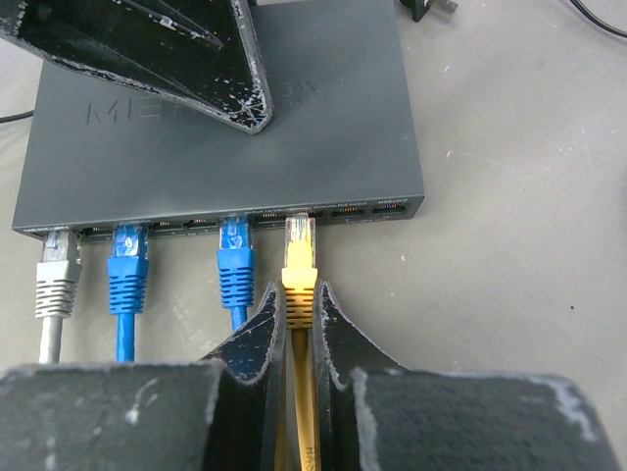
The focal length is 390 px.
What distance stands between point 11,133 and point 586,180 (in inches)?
10.91

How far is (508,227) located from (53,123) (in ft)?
0.65

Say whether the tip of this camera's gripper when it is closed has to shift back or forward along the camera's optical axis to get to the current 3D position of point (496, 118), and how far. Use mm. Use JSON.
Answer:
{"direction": "forward", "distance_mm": 31}

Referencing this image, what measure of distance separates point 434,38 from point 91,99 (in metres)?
0.17

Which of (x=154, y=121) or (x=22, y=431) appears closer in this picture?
(x=22, y=431)

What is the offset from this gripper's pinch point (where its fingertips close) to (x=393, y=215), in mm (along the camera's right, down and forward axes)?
(37, -30, 12)

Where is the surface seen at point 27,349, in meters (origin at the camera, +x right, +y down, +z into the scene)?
(-0.120, 0.047, 0.159)

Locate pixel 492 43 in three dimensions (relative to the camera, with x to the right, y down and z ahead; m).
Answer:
(0.091, -0.099, 0.193)

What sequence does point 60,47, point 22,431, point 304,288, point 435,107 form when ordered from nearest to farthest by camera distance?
point 22,431 < point 60,47 < point 304,288 < point 435,107

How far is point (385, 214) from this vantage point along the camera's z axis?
0.16 metres

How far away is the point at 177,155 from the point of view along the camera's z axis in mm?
154

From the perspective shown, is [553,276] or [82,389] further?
[553,276]

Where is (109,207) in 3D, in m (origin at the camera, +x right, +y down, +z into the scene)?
(-0.080, -0.012, 0.149)

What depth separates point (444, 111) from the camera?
18.2 centimetres

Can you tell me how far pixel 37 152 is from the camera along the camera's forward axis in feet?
0.52

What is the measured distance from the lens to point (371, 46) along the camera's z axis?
6.48 inches

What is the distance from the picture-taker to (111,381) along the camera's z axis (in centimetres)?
3.3

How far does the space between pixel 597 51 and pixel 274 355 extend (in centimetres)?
21.6

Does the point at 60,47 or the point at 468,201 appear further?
the point at 468,201

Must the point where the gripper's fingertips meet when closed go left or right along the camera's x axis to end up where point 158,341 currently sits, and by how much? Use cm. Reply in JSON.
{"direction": "left", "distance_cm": 6.0}

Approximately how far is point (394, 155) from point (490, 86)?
7.8cm

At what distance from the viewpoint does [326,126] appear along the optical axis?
15.4cm

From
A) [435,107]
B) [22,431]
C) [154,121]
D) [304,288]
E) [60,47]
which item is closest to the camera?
[22,431]

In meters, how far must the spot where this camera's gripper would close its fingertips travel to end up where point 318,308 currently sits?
0.04

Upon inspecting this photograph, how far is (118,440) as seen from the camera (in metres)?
0.03

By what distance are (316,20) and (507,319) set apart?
0.15 m

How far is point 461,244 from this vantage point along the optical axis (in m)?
0.16
